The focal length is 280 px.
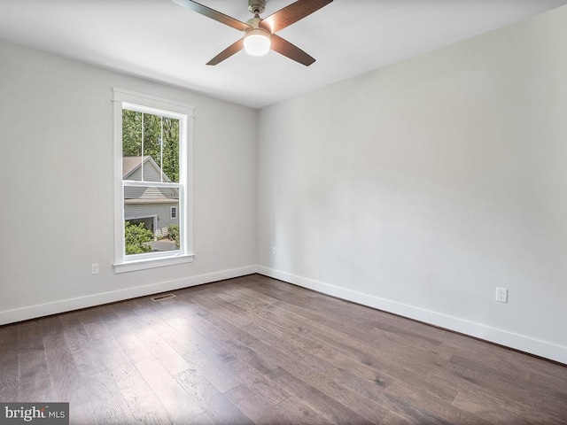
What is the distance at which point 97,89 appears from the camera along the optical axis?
3096mm

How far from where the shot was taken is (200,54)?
281cm

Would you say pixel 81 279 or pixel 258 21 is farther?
pixel 81 279

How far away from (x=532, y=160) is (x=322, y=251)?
2255 mm

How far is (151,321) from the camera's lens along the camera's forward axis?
9.08ft

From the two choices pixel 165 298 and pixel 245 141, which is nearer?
pixel 165 298

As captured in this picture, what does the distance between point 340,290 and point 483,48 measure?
2.79m

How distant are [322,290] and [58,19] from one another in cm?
375

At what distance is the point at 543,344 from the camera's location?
85.4 inches

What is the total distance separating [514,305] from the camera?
2.30 m

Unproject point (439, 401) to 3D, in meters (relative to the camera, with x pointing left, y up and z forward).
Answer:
(-0.92, -1.12, 1.67)

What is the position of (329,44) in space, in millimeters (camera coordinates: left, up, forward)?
(-425, 1565, 2639)

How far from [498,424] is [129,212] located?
3767mm

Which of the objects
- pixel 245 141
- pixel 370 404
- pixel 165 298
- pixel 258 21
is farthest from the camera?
pixel 245 141

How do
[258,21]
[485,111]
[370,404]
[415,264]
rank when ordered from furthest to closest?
[415,264]
[485,111]
[258,21]
[370,404]

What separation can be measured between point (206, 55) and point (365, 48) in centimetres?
155

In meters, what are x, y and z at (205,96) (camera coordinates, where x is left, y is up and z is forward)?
(1.10, 1.64, 4.01)

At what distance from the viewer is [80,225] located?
302 centimetres

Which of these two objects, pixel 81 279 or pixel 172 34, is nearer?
pixel 172 34

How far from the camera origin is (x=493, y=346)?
234cm

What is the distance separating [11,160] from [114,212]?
0.98 m

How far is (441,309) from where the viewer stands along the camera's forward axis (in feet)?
8.85

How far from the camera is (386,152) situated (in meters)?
3.06
